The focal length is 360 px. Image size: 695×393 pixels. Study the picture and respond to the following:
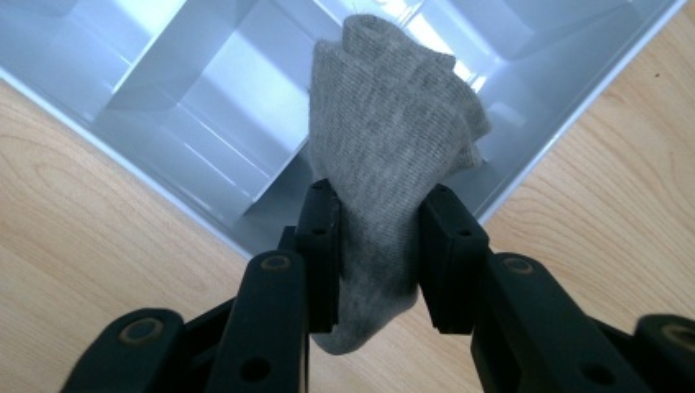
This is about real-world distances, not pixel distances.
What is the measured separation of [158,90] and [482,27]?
0.162 m

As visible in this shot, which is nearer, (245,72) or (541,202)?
(245,72)

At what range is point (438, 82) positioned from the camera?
0.262ft

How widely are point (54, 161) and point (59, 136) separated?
0.51 inches

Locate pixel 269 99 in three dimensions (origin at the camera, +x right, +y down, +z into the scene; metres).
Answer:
(-0.040, -0.050, 0.184)

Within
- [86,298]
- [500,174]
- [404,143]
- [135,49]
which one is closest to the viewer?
[404,143]

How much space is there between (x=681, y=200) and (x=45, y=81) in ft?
1.042

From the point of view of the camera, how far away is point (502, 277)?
6.6 centimetres

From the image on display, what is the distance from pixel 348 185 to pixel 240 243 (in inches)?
1.93

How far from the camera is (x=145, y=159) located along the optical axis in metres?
0.117

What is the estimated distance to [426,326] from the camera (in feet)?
0.700

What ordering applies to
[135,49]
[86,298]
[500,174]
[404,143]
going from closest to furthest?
[404,143] < [500,174] < [135,49] < [86,298]

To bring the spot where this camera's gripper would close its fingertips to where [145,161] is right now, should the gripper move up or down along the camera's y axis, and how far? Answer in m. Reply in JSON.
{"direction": "up", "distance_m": 0.018}

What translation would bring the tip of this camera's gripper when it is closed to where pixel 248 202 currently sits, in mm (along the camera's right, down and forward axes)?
(-53, -4, 47)

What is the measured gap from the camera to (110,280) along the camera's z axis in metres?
0.193

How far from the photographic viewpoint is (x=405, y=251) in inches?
3.64

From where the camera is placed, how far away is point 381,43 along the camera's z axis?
8.1 cm

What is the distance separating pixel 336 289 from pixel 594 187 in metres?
0.196

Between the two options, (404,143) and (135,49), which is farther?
(135,49)

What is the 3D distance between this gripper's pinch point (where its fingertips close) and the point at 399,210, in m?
0.024

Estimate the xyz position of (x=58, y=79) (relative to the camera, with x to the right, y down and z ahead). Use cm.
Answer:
(-9.6, -3.9, 11.7)

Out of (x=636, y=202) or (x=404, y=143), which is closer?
(x=404, y=143)

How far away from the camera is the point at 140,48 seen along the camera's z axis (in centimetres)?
17.2

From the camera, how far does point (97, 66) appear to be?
0.485ft

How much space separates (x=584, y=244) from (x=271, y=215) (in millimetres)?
186

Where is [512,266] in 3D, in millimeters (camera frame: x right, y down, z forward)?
(33, 14, 70)

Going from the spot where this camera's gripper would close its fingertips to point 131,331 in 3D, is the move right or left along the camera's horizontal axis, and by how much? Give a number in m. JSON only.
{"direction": "left", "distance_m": 0.043}
